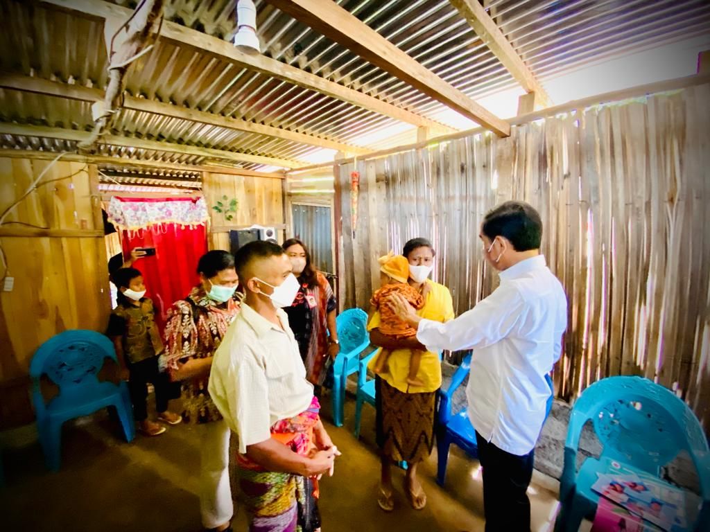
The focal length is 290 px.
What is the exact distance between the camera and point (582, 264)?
265 cm

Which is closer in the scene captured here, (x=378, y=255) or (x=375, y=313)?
(x=375, y=313)

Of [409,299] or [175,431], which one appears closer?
[409,299]

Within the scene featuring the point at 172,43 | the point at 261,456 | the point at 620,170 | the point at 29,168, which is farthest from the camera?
the point at 29,168

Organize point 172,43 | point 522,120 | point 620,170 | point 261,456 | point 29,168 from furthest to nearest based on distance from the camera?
point 29,168
point 522,120
point 620,170
point 172,43
point 261,456

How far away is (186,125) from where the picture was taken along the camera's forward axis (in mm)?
4133

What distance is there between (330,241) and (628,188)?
4.25 meters

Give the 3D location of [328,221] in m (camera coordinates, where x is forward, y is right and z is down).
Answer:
(5.63, -0.51, -0.87)

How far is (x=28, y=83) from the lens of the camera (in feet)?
8.31

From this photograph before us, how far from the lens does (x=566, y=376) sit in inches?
113

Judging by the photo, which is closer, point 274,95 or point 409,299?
point 409,299

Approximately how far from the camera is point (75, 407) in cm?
301

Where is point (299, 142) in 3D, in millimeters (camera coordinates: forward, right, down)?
(4422, -845, -1898)

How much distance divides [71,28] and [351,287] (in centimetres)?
406

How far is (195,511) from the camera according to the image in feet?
8.34

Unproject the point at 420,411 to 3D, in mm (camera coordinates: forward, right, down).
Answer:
(2371, 539, 1200)

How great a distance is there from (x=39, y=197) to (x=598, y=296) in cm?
612

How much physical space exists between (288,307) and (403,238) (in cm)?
184

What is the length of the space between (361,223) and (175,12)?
3.12m

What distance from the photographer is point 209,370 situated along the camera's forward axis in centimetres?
212

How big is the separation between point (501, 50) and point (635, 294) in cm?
228

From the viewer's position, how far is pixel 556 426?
113 inches

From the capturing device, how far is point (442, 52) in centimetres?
243
